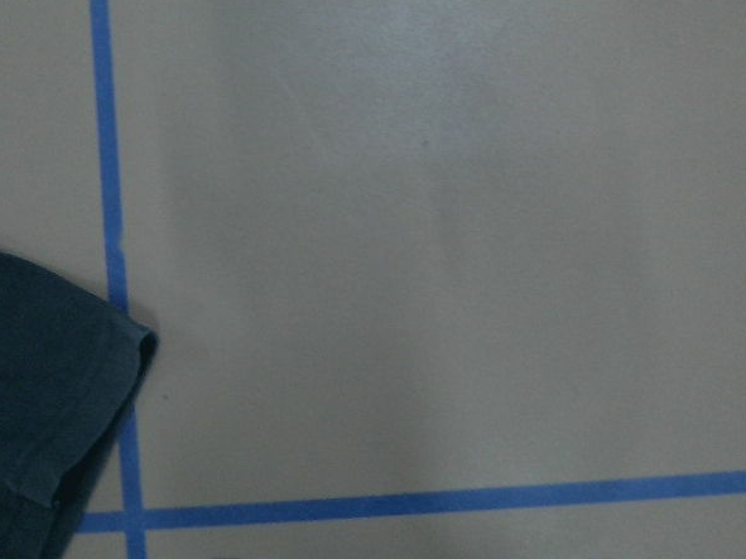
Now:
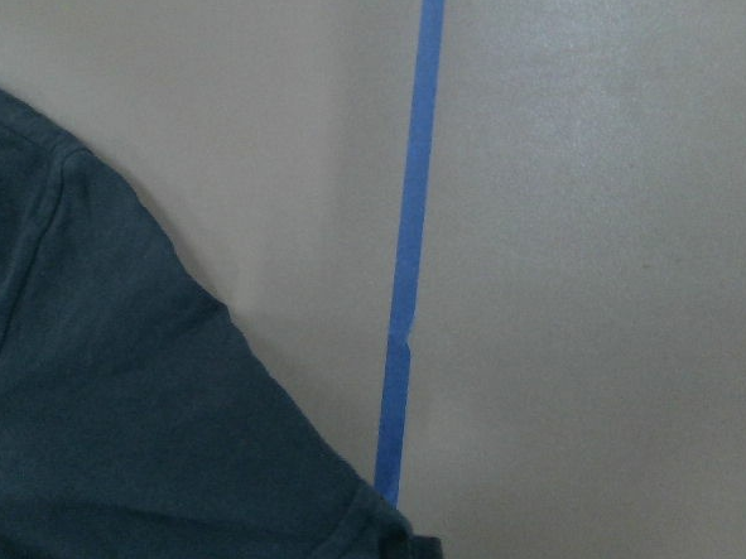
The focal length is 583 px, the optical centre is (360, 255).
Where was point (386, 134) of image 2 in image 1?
[83, 79]
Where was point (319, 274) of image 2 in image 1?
[47, 206]
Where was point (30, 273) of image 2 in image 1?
out of view
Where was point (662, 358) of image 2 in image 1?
[313, 225]
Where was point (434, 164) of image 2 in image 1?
[126, 99]
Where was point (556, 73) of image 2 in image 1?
[211, 8]
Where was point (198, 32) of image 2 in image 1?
out of view
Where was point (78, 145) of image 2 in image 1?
out of view
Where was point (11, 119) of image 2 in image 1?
out of view
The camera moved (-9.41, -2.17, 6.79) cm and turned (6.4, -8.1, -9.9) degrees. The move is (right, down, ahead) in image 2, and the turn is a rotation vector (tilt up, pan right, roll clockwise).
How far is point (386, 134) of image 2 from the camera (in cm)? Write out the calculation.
Same point in image 1: (83, 79)
Lens distortion: small
With the camera's turn undone = (83, 79) rotated by (-6.4, 8.1, 9.9) degrees = (210, 120)
Shift in x = 210 − 386 = -176 px
Pixels from centre = 210 − 360 = -150 px
Depth = (focal length × move right − pixels from centre × move ahead) ÷ shift = (583 × (-9.41) − (-150) × 6.79) ÷ (-176) = (-5486.03 − (-1018.5)) ÷ (-176) = -4467.53 ÷ (-176) = 25.4 cm
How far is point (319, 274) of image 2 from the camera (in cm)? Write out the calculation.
Same point in image 1: (47, 206)
Lens distortion: small
With the camera's turn undone = (47, 206) rotated by (-6.4, 8.1, 9.9) degrees = (154, 229)
Shift in x = 154 − 319 = -165 px
Pixels from centre = 154 − 360 = -206 px
Depth = (focal length × move right − pixels from centre × move ahead) ÷ shift = (583 × (-9.41) − (-206) × 6.79) ÷ (-165) = (-5486.03 − (-1398.74)) ÷ (-165) = -4087.29 ÷ (-165) = 24.8 cm
